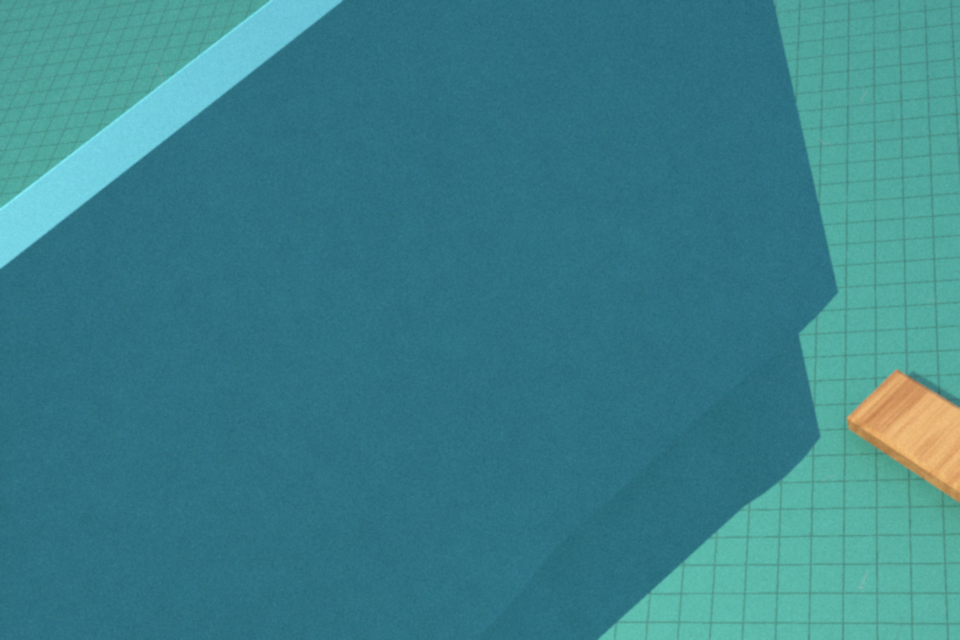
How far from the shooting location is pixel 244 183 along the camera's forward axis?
0.769ft

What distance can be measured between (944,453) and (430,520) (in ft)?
1.08

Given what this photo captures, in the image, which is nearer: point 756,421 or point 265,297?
point 265,297

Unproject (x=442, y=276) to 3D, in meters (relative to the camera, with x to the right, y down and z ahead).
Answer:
(-0.007, -0.008, 0.272)

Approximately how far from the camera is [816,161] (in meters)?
0.70

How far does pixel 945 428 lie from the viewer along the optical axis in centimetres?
57.7

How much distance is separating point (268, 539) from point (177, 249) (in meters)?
0.07

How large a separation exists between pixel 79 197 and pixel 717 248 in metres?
0.15

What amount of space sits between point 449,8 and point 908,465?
1.286 ft

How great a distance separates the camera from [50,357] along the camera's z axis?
0.23 meters

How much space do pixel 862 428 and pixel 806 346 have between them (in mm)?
56

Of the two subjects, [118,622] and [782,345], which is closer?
[118,622]

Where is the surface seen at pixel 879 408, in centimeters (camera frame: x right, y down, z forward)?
(15.8, 3.5, 59.1)

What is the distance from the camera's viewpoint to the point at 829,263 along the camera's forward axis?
0.35m

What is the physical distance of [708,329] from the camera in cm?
33.2

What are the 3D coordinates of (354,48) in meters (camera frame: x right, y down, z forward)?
(-0.020, -0.043, 0.236)

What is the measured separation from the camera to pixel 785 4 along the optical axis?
770 millimetres

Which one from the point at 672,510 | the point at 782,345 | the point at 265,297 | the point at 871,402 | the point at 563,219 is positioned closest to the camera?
the point at 265,297

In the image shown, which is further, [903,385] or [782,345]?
[903,385]

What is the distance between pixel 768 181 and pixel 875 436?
292 mm

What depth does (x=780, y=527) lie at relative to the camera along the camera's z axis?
585 millimetres

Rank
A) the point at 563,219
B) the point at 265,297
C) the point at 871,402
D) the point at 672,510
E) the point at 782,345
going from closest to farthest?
the point at 265,297 → the point at 563,219 → the point at 782,345 → the point at 672,510 → the point at 871,402

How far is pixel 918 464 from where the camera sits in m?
0.57
